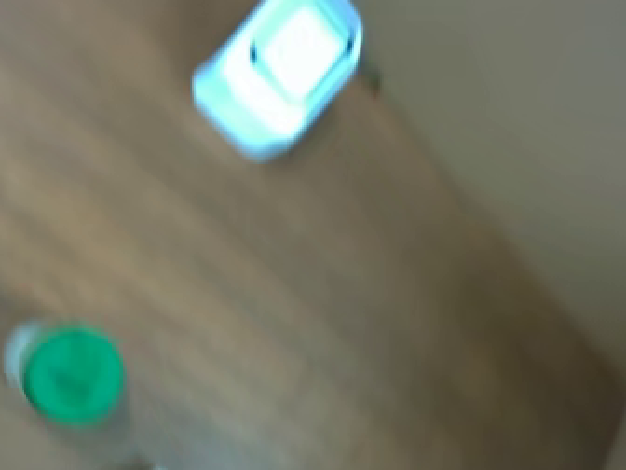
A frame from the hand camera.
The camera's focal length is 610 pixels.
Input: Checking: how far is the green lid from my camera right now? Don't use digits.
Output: forty-one centimetres
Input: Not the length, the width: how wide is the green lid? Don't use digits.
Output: seven centimetres
